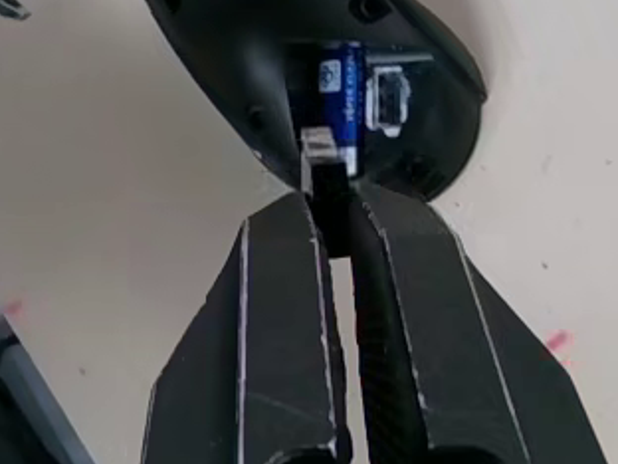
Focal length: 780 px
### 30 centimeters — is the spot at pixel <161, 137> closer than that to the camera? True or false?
true

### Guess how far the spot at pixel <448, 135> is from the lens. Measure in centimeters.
approximately 19 centimeters

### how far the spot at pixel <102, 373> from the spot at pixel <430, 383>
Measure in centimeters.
approximately 20 centimeters

